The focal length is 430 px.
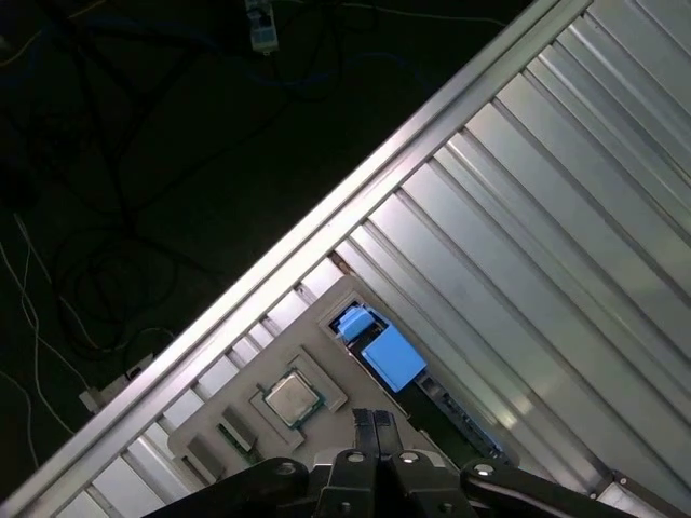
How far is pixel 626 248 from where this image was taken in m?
0.37

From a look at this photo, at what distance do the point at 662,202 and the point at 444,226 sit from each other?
200 mm

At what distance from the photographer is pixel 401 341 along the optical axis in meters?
0.21

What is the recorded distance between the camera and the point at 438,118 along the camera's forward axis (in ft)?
1.23

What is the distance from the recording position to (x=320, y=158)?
1204mm

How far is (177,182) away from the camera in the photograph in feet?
3.89

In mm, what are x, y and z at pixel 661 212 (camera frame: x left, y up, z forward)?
(-282, 47, 377)

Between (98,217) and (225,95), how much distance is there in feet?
1.61

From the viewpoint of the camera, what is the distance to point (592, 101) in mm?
380

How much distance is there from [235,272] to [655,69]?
1.01m

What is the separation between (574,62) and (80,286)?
1.25m

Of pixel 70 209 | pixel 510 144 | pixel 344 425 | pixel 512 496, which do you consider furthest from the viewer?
pixel 70 209

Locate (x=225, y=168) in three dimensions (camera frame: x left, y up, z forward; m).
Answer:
(0.336, 0.268, 1.191)

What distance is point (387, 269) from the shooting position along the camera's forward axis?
1.201 ft

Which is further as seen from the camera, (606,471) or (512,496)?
(606,471)

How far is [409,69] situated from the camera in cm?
122.8

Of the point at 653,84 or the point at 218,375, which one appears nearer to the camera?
the point at 218,375

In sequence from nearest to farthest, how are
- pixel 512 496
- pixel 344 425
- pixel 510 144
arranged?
pixel 512 496
pixel 344 425
pixel 510 144

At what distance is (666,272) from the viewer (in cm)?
37.5

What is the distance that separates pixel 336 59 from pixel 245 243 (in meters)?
0.58

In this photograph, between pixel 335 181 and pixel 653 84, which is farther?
pixel 335 181

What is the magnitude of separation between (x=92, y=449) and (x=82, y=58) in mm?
902

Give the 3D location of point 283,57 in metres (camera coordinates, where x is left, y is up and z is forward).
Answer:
(0.177, 0.590, 1.210)
